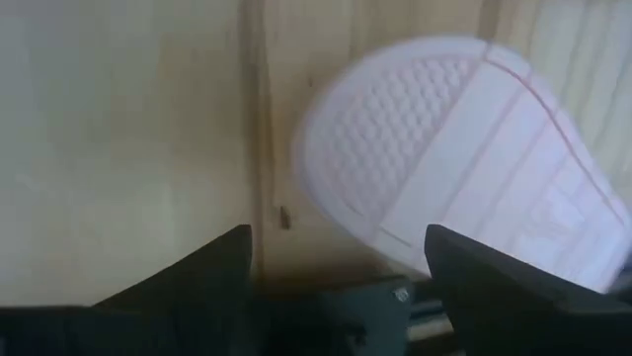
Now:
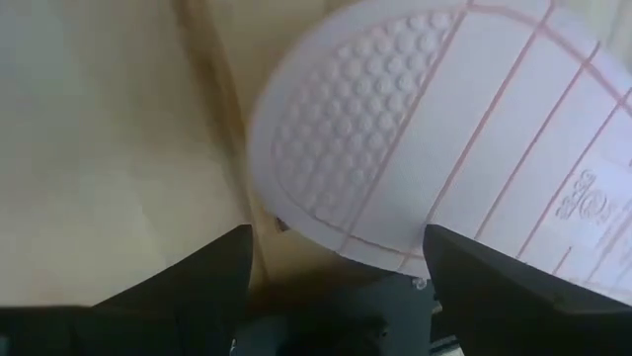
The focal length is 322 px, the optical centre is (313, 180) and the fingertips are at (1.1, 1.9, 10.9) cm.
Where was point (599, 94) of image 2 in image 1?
[558, 141]
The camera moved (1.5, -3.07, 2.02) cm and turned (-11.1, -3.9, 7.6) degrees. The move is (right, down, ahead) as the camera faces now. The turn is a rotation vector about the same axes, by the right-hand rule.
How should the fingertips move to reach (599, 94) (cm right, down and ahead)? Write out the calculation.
Same point in image 1: (558, 141)
Lens distortion: small
Without the rotation = (558, 141) rotated by (11.1, 3.9, -7.6) degrees = (597, 33)
Parallax in y = 33 - 94 = -61 px
Pixels from centre = 33 - 180 = -147 px
Depth = (focal length * move down - pixels from centre * move ahead) / parallax = (322 * (-3.07) - (-147) * 2.02) / (-61) = (-988.54 - (-296.94)) / (-61) = -691.6 / (-61) = 11.3 cm
Right of the camera ≈ 10.2 cm
Down from the camera ≈ -3.1 cm
From the fingertips = (right, down, depth) - fingertips = (10.2, -3.1, 11.3) - (1.1, 1.9, 10.9) = (9.1, -5.0, 0.4) cm
Would the fingertips close on that exact spot? no
